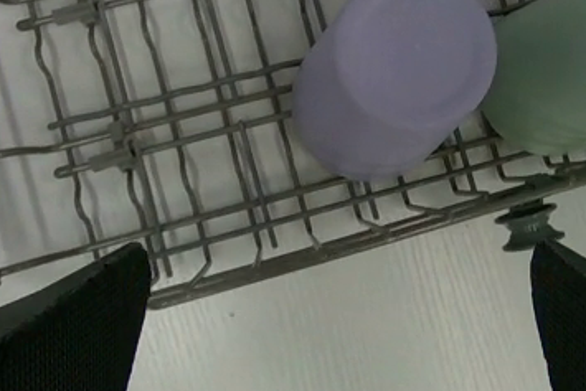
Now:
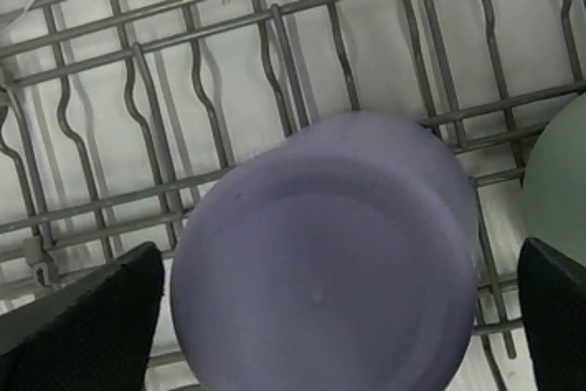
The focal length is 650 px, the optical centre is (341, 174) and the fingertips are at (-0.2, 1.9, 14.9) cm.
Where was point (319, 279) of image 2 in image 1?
[418, 39]
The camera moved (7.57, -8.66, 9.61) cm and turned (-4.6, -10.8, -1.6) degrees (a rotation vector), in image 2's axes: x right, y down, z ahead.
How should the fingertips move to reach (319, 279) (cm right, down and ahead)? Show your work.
Same point in image 1: (418, 39)
Lens distortion: small
Without the rotation = (418, 39) rotated by (4.6, 10.8, 1.6) degrees = (555, -20)
Disparity in y = -20 − 279 = -299 px
Pixels from centre = -20 − 174 = -194 px
Depth = (focal length × move down − pixels from centre × move ahead) ÷ disparity = (650 × (-8.66) − (-194) × 9.61) ÷ (-299) = (-5629 − (-1864.34)) ÷ (-299) = -3764.66 ÷ (-299) = 12.6 cm
Right of the camera = (x − centre x) × depth ÷ focal length = (319 − 341) × 12.6 ÷ 650 = -0.4 cm
Down from the camera = (y − centre y) × depth ÷ focal length = (279 − 174) × 12.6 ÷ 650 = 2.0 cm
Offset = (right, down, depth) − fingertips = (-0.4, 2.0, 12.6) − (-0.2, 1.9, 14.9) = (-0.2, 0.1, -2.3) cm
Is that point where the fingertips would close? maybe
